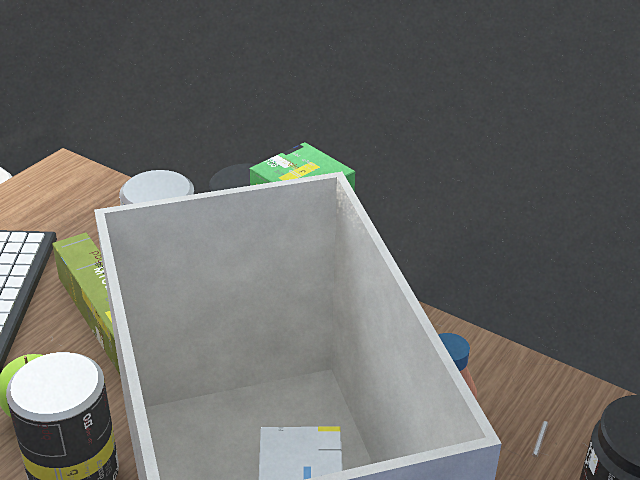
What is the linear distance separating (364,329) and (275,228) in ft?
0.362

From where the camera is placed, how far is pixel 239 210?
765 millimetres

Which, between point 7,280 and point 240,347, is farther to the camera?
point 7,280

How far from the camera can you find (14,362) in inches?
32.83

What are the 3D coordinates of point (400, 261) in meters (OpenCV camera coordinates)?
(0.194, 0.052, 2.305)

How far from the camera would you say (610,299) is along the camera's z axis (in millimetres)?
2202

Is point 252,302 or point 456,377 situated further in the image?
point 252,302

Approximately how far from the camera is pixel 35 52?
10.425ft

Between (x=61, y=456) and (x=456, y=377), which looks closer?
(x=456, y=377)

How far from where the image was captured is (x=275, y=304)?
83.5 cm

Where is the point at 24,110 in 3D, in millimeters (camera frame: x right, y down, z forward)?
(-887, -389, 2866)

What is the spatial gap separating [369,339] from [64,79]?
8.176ft

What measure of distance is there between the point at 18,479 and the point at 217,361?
0.193 meters

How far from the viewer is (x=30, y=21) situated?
3372 mm

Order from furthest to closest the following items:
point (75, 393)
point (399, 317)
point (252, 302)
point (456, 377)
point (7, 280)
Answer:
1. point (7, 280)
2. point (252, 302)
3. point (75, 393)
4. point (399, 317)
5. point (456, 377)

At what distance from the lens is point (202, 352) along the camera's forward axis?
843mm

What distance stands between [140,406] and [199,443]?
0.885ft

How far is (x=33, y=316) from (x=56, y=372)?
233 millimetres

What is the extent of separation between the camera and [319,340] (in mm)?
877

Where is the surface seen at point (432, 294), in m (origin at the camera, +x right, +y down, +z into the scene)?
(0.260, 0.126, 2.208)

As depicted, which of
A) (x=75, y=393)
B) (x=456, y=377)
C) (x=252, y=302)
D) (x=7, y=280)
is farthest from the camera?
(x=7, y=280)

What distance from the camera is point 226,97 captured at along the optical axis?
2.948m

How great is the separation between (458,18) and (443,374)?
300.0 cm
